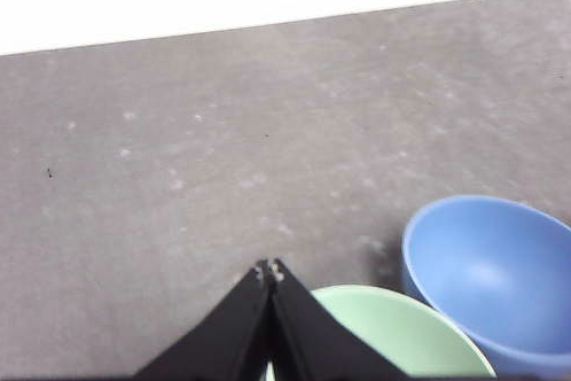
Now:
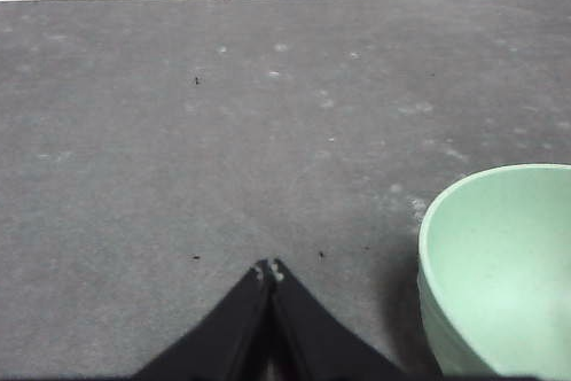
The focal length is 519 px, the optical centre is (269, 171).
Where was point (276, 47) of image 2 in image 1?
[125, 115]
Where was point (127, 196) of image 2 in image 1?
[0, 335]
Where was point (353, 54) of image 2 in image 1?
[198, 116]
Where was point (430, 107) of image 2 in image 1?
[265, 177]
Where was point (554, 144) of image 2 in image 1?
[360, 205]
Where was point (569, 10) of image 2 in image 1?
[380, 38]
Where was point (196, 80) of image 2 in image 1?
[49, 173]
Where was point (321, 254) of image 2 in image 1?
hidden
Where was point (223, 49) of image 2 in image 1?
[72, 125]
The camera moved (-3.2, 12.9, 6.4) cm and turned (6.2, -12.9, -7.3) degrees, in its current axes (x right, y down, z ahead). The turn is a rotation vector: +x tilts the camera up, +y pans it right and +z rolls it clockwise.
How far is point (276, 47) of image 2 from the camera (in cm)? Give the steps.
Match in image 1: (125, 115)
Lens distortion: small
Corrected for the turn = (125, 115) rotated by (-6.2, 12.9, 7.3) degrees = (250, 163)
Shift in y = 163 - 47 = 116 px
Pixels from centre = 163 - 171 = -8 px
Depth = (focal length * move down - pixels from centre * move ahead) / shift = (519 * 12.9 - (-8) * 6.4) / 116 = (6695.1 - (-51.2)) / 116 = 6746.3 / 116 = 58.2 cm
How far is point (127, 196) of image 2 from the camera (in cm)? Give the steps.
Match in image 1: (0, 335)
Lens distortion: small
Corrected for the turn = (0, 335) rotated by (-6.2, 12.9, 7.3) degrees = (108, 354)
Shift in y = 354 - 196 = 158 px
Pixels from centre = 354 - 171 = 183 px
Depth = (focal length * move down - pixels from centre * move ahead) / shift = (519 * 12.9 - 183 * 6.4) / 158 = (6695.1 - 1171.2) / 158 = 5523.9 / 158 = 35.0 cm
